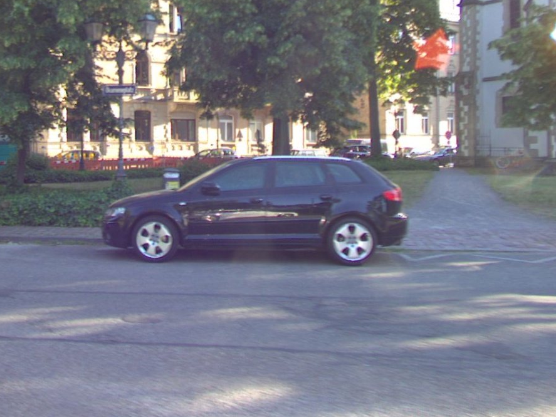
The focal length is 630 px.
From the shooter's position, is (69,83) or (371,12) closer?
(69,83)

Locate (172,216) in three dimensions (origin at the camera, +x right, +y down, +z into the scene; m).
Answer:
(-1.41, 0.11, 8.30)

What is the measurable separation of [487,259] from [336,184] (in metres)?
2.57

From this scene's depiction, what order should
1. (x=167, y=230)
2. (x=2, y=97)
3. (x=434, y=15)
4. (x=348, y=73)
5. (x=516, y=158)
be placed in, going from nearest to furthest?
(x=167, y=230)
(x=2, y=97)
(x=348, y=73)
(x=434, y=15)
(x=516, y=158)

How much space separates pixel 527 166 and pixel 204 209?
1027 inches

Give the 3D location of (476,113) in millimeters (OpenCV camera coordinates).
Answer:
(10799, -5261, 37595)

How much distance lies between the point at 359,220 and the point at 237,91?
40.4 feet

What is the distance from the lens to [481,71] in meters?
37.8

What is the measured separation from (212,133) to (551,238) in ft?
125

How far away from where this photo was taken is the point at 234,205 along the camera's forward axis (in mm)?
8393

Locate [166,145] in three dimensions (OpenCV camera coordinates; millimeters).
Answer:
(-8098, -4425, 45062)

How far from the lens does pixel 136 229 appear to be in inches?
326

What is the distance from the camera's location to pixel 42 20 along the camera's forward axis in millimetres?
11816

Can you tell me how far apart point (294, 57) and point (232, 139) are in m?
33.8

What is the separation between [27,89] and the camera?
461 inches

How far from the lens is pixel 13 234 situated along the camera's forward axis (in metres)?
10.6

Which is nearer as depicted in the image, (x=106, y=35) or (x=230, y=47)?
(x=106, y=35)

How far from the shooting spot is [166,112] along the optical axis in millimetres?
44950

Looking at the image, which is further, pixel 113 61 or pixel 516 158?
pixel 516 158

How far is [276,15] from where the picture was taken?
54.0 feet

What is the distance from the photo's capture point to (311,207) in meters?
8.29

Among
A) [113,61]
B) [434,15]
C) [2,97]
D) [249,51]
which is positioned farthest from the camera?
[434,15]

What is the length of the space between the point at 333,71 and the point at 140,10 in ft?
19.1
